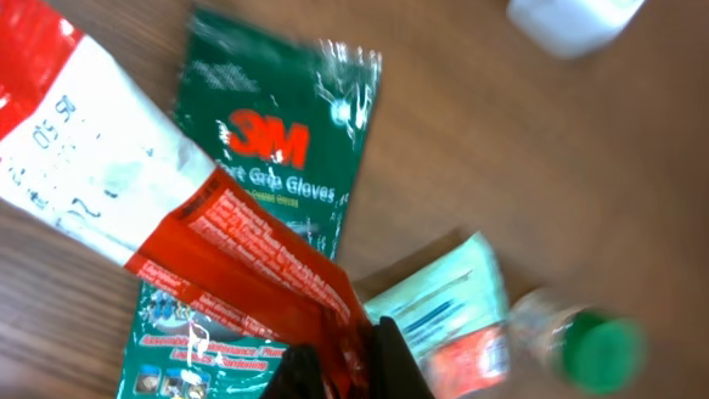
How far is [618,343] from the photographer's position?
323 mm

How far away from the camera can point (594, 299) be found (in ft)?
1.393

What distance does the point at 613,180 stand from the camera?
1.379ft

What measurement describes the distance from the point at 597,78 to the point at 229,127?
1.202 ft

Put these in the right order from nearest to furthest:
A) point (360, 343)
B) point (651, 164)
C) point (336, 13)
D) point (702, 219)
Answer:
point (360, 343), point (336, 13), point (651, 164), point (702, 219)

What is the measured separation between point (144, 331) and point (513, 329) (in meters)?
0.332

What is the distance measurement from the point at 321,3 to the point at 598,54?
0.289 metres

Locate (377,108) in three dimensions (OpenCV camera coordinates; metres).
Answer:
(0.019, -0.076, 0.331)

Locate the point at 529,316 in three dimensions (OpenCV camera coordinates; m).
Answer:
(0.164, 0.110, 0.368)

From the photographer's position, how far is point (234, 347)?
289mm

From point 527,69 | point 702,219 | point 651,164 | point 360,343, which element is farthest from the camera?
point 702,219

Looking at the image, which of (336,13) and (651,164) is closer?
(336,13)

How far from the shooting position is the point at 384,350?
76mm

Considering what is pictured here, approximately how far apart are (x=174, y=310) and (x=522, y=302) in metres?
0.317

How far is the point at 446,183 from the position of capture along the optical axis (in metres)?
0.357

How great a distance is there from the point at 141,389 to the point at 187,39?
24.8 cm

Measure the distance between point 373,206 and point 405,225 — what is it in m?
0.035

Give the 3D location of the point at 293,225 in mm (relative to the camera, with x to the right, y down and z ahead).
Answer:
(-47, 20, 303)

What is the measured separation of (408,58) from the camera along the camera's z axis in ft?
1.106

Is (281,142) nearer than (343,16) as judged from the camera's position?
Yes

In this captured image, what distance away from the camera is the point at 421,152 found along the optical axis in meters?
0.347

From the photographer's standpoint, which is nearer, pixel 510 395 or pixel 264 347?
pixel 264 347

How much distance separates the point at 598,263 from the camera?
423 mm
